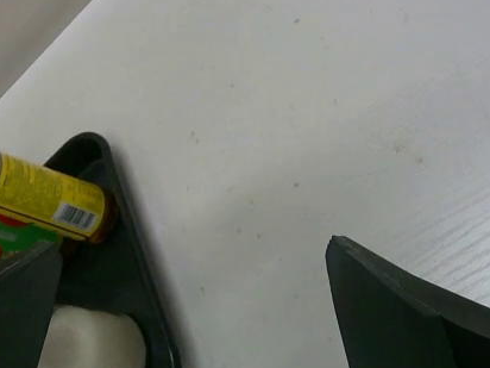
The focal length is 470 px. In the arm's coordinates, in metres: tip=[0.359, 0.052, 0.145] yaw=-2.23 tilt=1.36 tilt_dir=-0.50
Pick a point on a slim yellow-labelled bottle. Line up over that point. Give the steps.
Slim yellow-labelled bottle: at (19, 189)
Spot straight below the gripper: (347, 307)
Gap right in the image ≈ -0.165 m
Gap up in the image ≈ 0.079 m
Image right, in the arm's axes = (cos(yaw), sin(yaw)) = (cos(-2.23), sin(-2.23)) = (-0.612, -0.790)
Image up, in the arm's axes = (-sin(yaw), cos(yaw)) = (0.790, -0.612)
Move = gap right × image right + gap up × image up = -0.165 × (-0.612, -0.790) + 0.079 × (0.790, -0.612) = (0.163, 0.082) m
New position = tip + move = (0.359, 0.052) + (0.163, 0.082) = (0.522, 0.134) m
Distance to move = √(0.163² + 0.082²) = 0.182 m
Already lined up (within 0.02 m)? 0.182 ≥ 0.02, so no
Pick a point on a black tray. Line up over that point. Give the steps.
Black tray: at (108, 274)
Spot straight below the gripper: (347, 307)
Gap right in the image ≈ -0.174 m
Gap up in the image ≈ 0.045 m
Image right, in the arm's axes = (cos(yaw), sin(yaw)) = (cos(-2.23), sin(-2.23)) = (-0.612, -0.790)
Image up, in the arm's axes = (-sin(yaw), cos(yaw)) = (0.790, -0.612)
Move = gap right × image right + gap up × image up = -0.174 × (-0.612, -0.790) + 0.045 × (0.790, -0.612) = (0.142, 0.110) m
New position = tip + move = (0.359, 0.052) + (0.142, 0.110) = (0.501, 0.162) m
Distance to move = √(0.142² + 0.110²) = 0.180 m
Already lined up (within 0.02 m)? 0.180 ≥ 0.02, so no
